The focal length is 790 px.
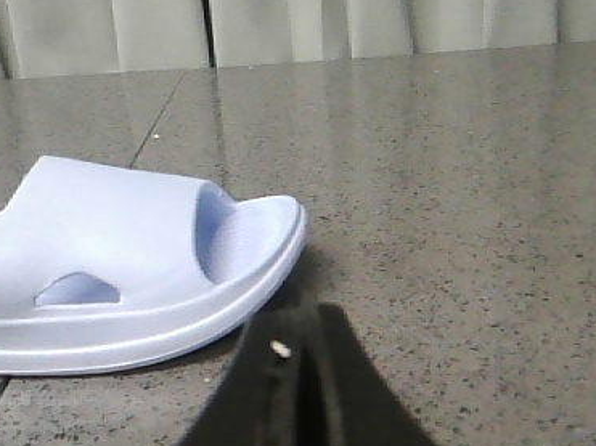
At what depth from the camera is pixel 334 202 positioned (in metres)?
0.431

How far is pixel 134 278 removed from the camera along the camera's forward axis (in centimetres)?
30.0

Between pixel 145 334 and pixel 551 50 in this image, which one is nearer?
pixel 145 334

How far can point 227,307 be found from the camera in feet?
0.998

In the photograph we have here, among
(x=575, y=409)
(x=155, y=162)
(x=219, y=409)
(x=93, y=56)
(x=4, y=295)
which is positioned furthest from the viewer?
(x=93, y=56)

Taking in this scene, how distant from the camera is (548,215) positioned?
1.307ft

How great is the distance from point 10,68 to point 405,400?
2.018 feet

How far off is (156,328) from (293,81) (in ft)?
1.341

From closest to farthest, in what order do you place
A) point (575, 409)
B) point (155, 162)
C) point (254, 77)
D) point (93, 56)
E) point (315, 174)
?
1. point (575, 409)
2. point (315, 174)
3. point (155, 162)
4. point (254, 77)
5. point (93, 56)

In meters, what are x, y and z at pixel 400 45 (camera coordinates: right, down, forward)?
(0.095, -0.163, 0.720)

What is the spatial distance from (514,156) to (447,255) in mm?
133

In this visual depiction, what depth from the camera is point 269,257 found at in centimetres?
31.6

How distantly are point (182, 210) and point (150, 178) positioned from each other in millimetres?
30

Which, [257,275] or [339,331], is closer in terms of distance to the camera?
[339,331]

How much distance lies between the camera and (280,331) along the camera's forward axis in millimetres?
106

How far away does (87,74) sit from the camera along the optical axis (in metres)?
0.748

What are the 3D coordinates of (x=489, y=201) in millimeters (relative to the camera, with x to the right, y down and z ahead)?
(101, -12, 419)

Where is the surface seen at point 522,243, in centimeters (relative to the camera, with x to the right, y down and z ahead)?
(10.5, 0.9, 37.4)

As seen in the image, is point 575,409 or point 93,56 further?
point 93,56

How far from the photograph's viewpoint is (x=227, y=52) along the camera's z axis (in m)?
0.733

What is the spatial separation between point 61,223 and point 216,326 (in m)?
0.073

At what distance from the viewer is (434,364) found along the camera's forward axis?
0.295m

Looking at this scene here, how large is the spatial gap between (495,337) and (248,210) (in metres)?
0.124
